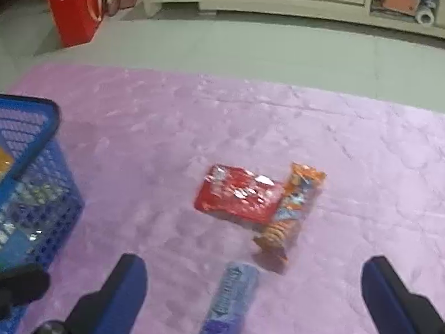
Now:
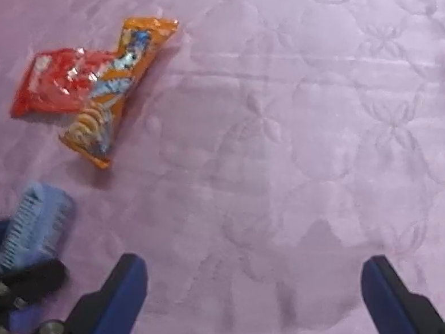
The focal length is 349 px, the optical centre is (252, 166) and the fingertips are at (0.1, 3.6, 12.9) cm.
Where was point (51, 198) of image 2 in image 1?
[249, 274]
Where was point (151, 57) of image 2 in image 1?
[310, 196]
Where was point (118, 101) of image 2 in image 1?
[295, 224]
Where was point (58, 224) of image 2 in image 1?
[252, 290]
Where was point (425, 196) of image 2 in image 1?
out of view
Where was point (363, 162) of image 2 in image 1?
[422, 276]
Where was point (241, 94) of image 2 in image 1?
[360, 228]
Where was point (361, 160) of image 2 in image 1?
[421, 275]
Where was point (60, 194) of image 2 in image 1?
[254, 272]
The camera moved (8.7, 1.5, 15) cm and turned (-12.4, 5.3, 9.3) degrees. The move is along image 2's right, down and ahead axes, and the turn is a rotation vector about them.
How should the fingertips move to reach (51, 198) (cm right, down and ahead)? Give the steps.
Same point in image 1: (249, 274)
Lens distortion: too large to triangulate
Depth by eye ≈ 16.1 cm
Right of the camera ≈ -10.6 cm
Down from the camera ≈ 1.7 cm
From the fingertips = (right, down, depth) − fingertips = (-10.6, 1.7, 16.1) − (0.1, 3.6, 12.9) = (-10.7, -1.9, 3.2) cm
If I closed now, would that point be between the fingertips? no
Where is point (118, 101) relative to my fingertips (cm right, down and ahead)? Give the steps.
Same point in image 1: (295, 224)
Lens distortion: noticeable, but triangulation still works here
Without the rotation = (295, 224) rotated by (12.4, -5.3, -9.3) degrees = (265, 143)
Disparity in x = 265 − 118 = 147 px
Pixels from centre = 265 − 252 = 13 px
Depth = (focal length × move right − pixels from centre × move ahead) / disparity = (349 × 8.7 − 13 × 15) / 147 = (3036.3 − 195) / 147 = 2841.3 / 147 = 19.3 cm
Right of the camera ≈ -8.0 cm
Down from the camera ≈ -3.9 cm
From the fingertips = (right, down, depth) − fingertips = (-8.0, -3.9, 19.3) − (0.1, 3.6, 12.9) = (-8.1, -7.5, 6.4) cm
If I closed now, would that point be between the fingertips? no
